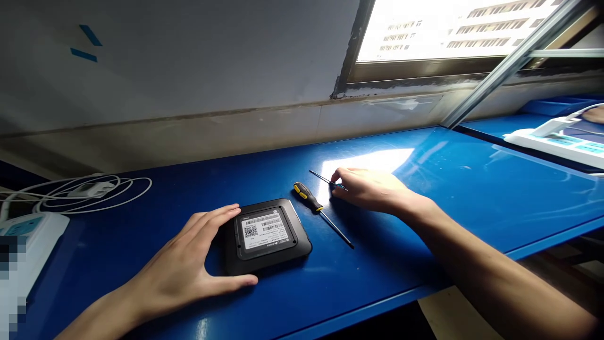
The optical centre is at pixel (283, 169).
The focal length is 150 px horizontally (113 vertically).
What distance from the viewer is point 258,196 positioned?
0.28m

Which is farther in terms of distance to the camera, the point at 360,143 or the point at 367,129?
the point at 367,129

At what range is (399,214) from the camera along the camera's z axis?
0.567ft

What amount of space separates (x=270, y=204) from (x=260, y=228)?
0.165 feet

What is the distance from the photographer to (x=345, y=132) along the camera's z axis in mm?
470

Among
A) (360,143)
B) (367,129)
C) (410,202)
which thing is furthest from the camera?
(367,129)

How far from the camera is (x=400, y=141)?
43.6cm

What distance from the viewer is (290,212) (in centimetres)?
23.1

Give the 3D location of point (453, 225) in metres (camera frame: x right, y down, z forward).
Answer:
(0.182, 0.080, 0.159)

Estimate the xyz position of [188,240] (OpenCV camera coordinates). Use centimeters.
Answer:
(-10.8, 10.9, 17.0)

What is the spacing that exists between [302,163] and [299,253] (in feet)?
0.77

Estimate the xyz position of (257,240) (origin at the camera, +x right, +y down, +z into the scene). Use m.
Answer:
(-0.033, 0.126, 0.197)

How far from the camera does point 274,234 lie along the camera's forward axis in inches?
8.00

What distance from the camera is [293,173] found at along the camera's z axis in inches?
13.00

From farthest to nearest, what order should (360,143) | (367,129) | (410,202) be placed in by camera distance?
(367,129)
(360,143)
(410,202)

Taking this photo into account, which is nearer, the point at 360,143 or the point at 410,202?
the point at 410,202

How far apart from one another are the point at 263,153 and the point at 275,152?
0.03 m

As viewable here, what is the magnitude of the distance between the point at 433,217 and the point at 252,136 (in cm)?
36.8

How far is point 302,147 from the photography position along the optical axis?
0.43 meters

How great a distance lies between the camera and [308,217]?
243 millimetres

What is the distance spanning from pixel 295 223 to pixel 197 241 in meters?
0.12

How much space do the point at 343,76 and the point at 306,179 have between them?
33.3 cm
